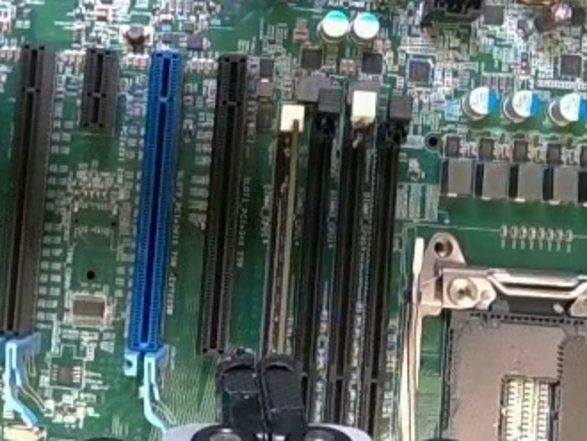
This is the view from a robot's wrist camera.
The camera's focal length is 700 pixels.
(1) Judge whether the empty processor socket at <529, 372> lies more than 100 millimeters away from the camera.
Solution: Yes
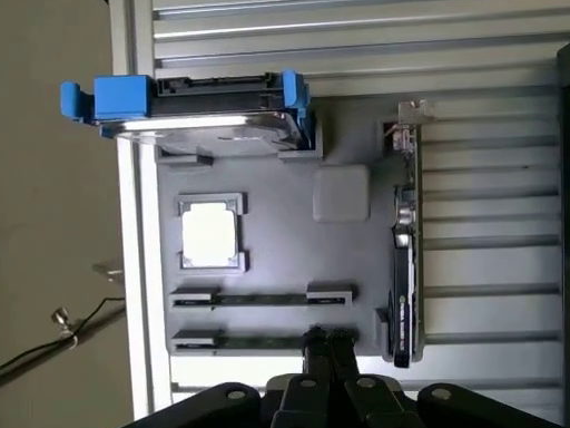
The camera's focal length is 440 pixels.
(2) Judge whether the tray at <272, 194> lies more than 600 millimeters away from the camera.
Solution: No
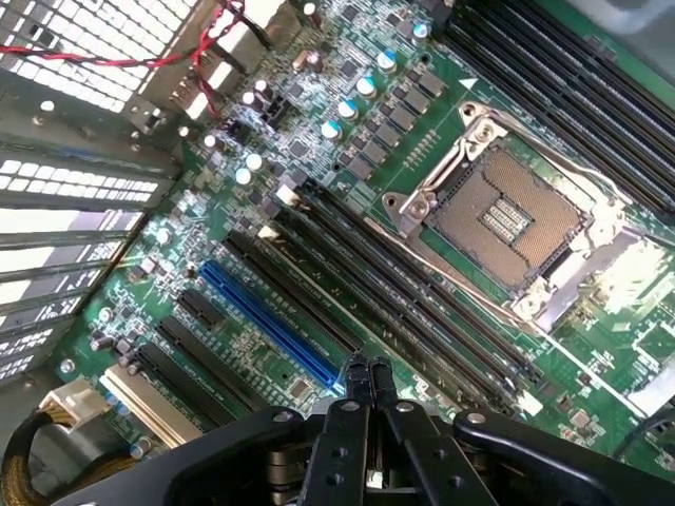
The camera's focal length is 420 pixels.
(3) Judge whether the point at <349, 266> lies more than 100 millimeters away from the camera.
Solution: Yes
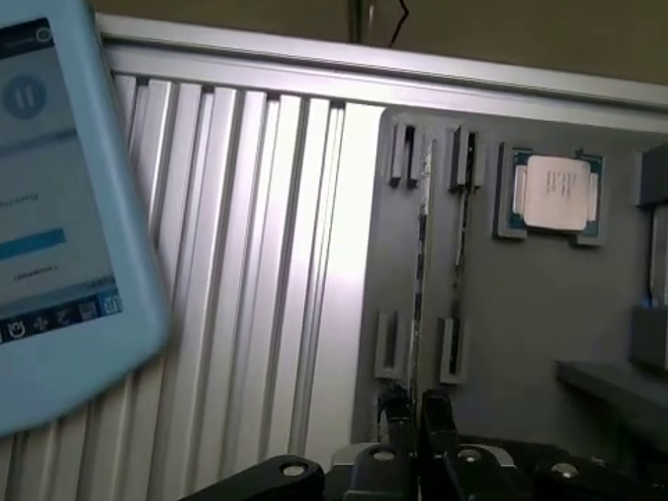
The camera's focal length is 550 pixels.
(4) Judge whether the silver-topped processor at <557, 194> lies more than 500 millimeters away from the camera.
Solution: No
